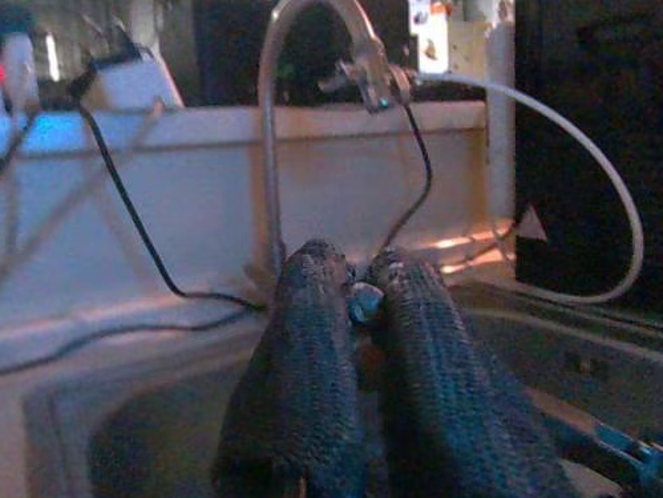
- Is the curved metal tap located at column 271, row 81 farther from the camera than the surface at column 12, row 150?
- Yes
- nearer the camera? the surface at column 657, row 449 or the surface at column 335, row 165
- The surface at column 657, row 449
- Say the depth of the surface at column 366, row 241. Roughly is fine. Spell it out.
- Twenty-eight inches
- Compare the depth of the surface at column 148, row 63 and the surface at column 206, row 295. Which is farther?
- The surface at column 206, row 295
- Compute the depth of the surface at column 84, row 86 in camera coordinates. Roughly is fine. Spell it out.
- Nineteen inches
